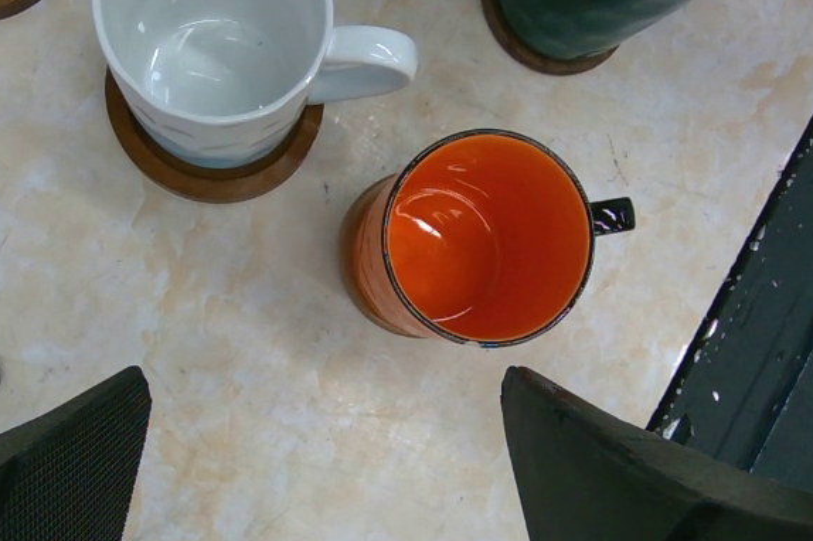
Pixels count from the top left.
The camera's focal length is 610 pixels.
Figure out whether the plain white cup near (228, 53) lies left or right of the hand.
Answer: left
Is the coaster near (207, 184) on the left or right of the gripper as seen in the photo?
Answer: left
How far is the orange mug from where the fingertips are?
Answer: 20.4 cm
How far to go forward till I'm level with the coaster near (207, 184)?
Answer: 16.4 cm
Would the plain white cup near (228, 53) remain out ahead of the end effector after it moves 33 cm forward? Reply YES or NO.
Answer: NO
